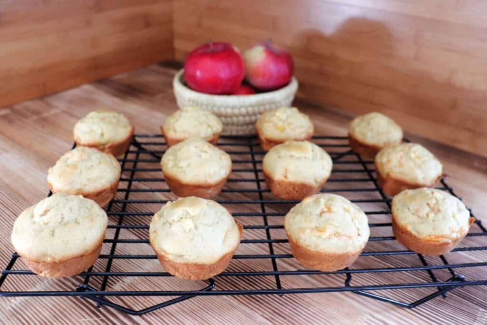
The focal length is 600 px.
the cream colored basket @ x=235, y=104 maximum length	131 millimetres
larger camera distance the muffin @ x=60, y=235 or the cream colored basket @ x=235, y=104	the cream colored basket
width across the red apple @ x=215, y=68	70 millimetres
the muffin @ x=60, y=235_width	69 millimetres
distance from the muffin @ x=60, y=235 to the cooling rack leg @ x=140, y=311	94 millimetres
